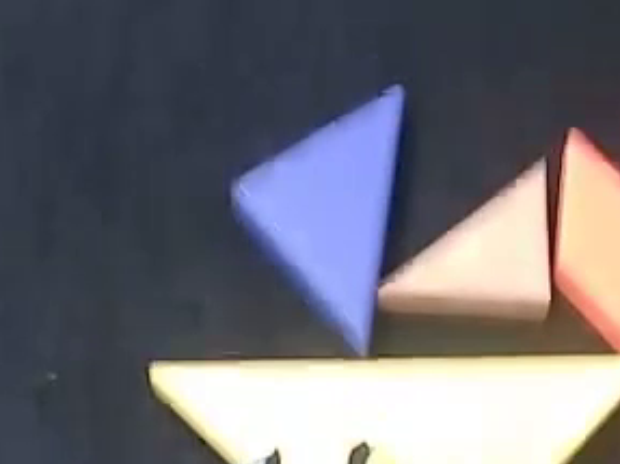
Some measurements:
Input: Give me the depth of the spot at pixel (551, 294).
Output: 200 mm
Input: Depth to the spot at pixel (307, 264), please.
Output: 199 mm
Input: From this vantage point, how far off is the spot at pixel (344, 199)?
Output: 207 mm
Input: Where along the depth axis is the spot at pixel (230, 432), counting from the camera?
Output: 178 mm
